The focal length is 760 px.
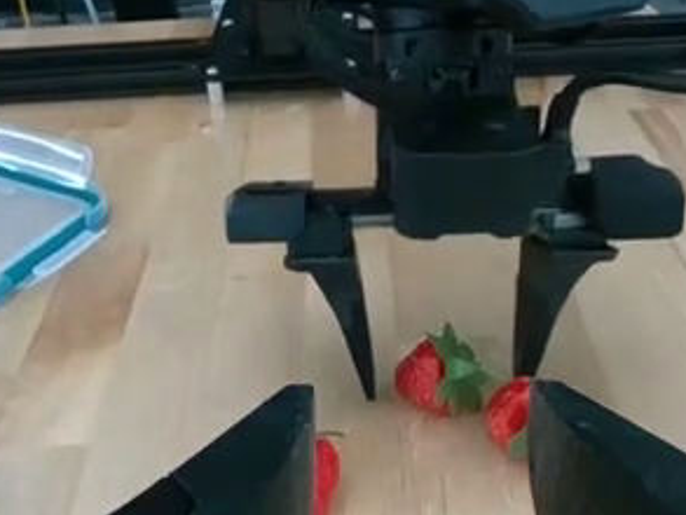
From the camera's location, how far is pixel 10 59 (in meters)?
0.658

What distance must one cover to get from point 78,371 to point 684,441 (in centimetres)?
28.1

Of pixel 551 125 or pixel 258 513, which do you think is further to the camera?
pixel 551 125

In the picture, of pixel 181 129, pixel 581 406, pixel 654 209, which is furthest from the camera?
pixel 181 129

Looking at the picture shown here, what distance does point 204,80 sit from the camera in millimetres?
608

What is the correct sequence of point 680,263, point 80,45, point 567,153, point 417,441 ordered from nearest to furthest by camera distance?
point 567,153 → point 417,441 → point 680,263 → point 80,45

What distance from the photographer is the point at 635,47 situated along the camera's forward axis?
0.621m

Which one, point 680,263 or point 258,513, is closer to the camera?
point 258,513

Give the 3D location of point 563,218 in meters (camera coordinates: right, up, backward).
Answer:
(0.091, 0.016, -0.314)

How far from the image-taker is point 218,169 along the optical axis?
52.2 centimetres

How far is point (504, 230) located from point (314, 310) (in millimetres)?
153

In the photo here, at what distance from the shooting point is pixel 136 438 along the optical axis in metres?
0.332

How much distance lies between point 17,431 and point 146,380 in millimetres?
61

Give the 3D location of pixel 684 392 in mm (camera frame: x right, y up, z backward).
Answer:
(156, -61, -340)

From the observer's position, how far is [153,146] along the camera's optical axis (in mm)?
554

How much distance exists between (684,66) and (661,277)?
0.287 meters

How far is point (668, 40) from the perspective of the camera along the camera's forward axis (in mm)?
626

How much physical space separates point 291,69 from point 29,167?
0.216 meters

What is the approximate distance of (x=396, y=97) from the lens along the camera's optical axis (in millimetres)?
278

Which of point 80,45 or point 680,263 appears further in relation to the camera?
point 80,45

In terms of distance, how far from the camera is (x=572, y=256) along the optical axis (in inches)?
12.14

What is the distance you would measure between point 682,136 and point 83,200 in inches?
16.07

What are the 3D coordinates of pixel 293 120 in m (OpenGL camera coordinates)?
(-0.037, 0.102, -0.576)
